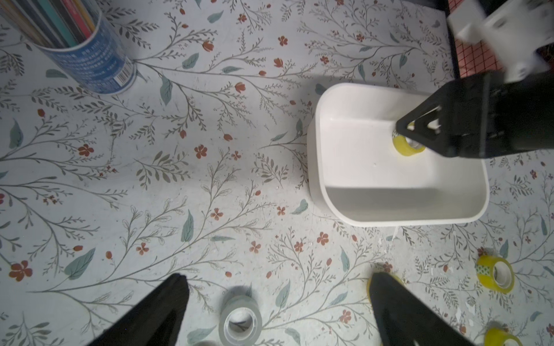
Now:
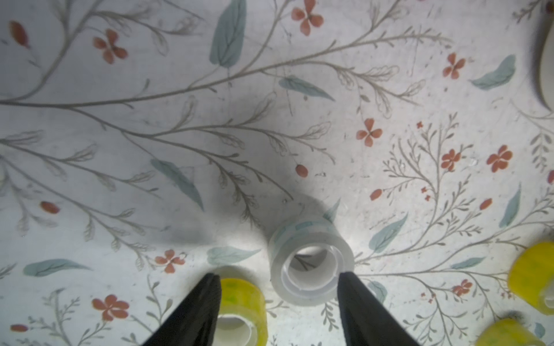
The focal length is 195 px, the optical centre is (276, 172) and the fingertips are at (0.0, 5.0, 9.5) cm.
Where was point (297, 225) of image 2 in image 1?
[230, 303]
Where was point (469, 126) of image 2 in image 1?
[300, 229]
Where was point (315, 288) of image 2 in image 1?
[245, 338]
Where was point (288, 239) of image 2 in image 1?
[225, 312]
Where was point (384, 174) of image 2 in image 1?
[269, 263]
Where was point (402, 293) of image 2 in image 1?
[309, 331]
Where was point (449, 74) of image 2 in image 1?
[280, 214]
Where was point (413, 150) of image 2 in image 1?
[278, 248]
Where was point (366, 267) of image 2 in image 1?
[279, 319]
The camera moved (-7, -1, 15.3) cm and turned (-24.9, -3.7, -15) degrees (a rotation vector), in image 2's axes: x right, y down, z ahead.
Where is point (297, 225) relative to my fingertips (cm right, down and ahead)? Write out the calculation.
Match in image 1: (230, 303)
Lens distortion: small
With the camera's turn undone = (230, 303) rotated by (24.9, 3.7, 15) degrees = (232, 191)
Parallax in x = 232 − 297 = -65 px
Pixels from centre = 232 − 276 = -44 px
Depth = (focal length × move right − pixels from centre × move ahead) ÷ parallax = (195 × (-7) − (-44) × 15.3) ÷ (-65) = (-1365 − (-673.2)) ÷ (-65) = -691.8 ÷ (-65) = 10.6 cm
Right of the camera ≈ 1.2 cm
Down from the camera ≈ 2.7 cm
Offset = (right, down, depth) − fingertips = (1.2, 2.7, 10.6) − (0.0, 5.0, 9.5) = (1.2, -2.3, 1.1) cm
Would the fingertips close on that exact spot? no
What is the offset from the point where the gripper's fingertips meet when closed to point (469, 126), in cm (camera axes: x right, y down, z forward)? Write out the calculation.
Match in image 1: (300, 229)
Lens distortion: small
With the camera's turn undone = (300, 229) rotated by (24.9, 3.7, 15) degrees = (308, 149)
Parallax in x = 308 − 469 = -161 px
Pixels from centre = 308 − 276 = 32 px
Depth = (focal length × move right − pixels from centre × move ahead) ÷ parallax = (195 × (-7) − 32 × 15.3) ÷ (-161) = (-1365 − 489.6) ÷ (-161) = -1854.6 ÷ (-161) = 11.5 cm
Right of the camera = (x − centre x) × depth ÷ focal length = (469 − 276) × 11.5 ÷ 195 = 11.4 cm
Down from the camera = (y − centre y) × depth ÷ focal length = (126 − 172) × 11.5 ÷ 195 = -2.7 cm
Offset = (right, down, depth) − fingertips = (11.4, -2.7, 11.5) − (0.0, 5.0, 9.5) = (11.4, -7.7, 2.0) cm
Would the fingertips close on that exact spot? no
